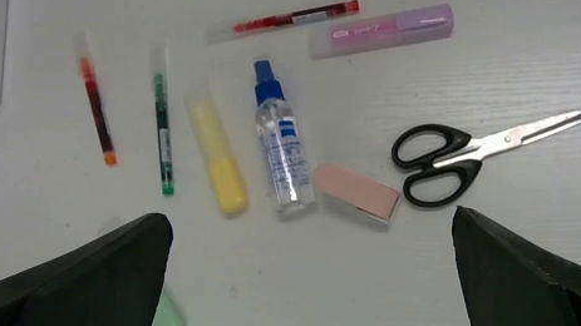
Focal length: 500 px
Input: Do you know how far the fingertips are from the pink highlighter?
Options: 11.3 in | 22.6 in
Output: 11.3 in
